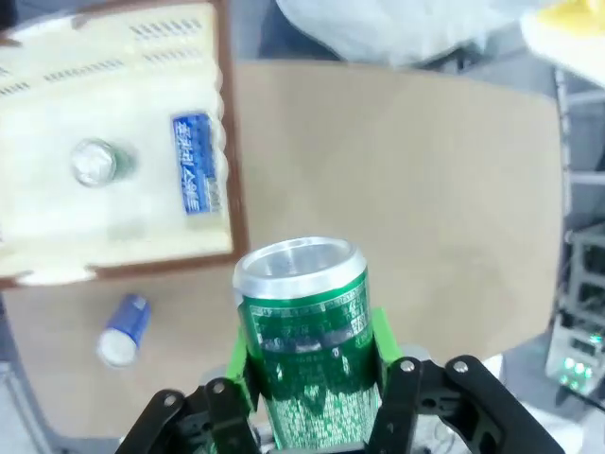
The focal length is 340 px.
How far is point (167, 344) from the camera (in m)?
0.49
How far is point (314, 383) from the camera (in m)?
0.11
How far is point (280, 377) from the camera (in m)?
0.11
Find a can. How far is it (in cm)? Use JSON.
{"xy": [301, 288], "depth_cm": 10.5}
